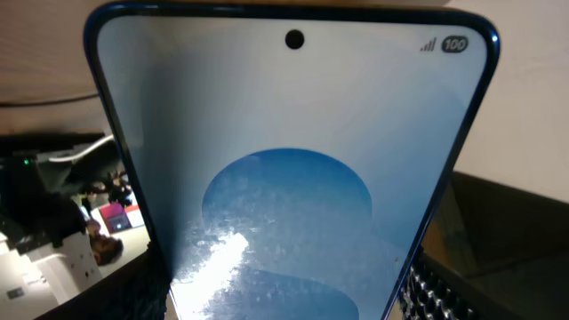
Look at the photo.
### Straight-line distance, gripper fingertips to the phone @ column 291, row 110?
Roughly 54 millimetres.

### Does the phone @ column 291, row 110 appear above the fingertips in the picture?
Yes.

